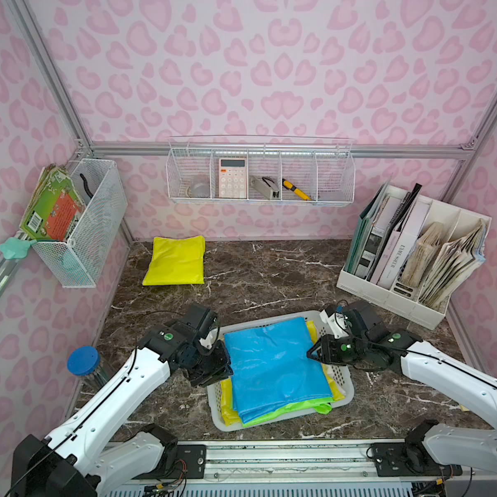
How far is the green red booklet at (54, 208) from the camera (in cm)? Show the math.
Actual size ~ 17.5 cm
Opposite edges: (39, 240), (70, 176)
Size in pixels = sqrt((70 - 39)**2 + (240 - 176)**2) = 71 px
Focal length ~ 310 px
Depth = focal length * actual size / size in pixels = 310 * 17.5 / 71 = 76.4 cm
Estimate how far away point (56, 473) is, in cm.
38.0
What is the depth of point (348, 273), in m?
1.012
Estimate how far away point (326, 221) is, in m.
1.212
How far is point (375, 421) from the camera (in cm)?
80.9
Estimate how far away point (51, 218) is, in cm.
73.9
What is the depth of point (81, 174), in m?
0.893
